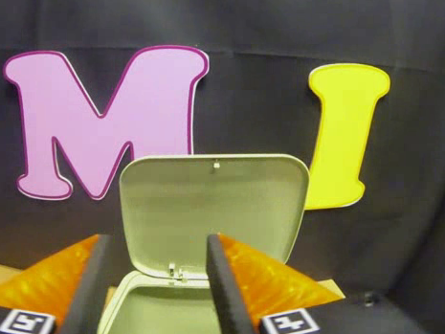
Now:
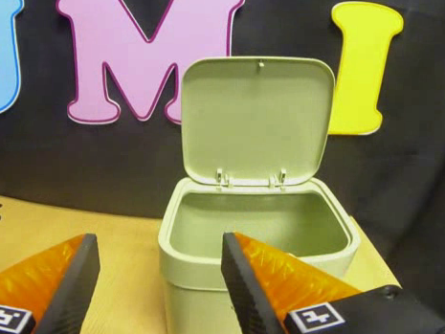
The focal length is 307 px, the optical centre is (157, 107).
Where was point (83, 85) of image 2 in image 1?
[33, 159]
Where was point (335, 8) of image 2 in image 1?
[313, 73]
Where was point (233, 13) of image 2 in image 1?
[195, 85]
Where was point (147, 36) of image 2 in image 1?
[99, 111]
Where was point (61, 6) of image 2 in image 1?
[9, 71]
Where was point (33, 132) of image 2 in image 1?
out of view
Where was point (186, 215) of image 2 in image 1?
[137, 306]
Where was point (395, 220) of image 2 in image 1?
[377, 280]
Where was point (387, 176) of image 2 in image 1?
[367, 242]
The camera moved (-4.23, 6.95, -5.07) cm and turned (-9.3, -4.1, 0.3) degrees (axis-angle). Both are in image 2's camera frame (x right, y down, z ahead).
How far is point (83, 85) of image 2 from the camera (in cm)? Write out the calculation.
Same point in image 1: (33, 159)
Lens distortion: too large to triangulate
Estimated depth ≈ 59.9 cm
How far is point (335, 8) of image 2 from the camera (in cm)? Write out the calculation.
Same point in image 1: (313, 73)
Lens distortion: too large to triangulate
Estimated depth ≈ 46.4 cm
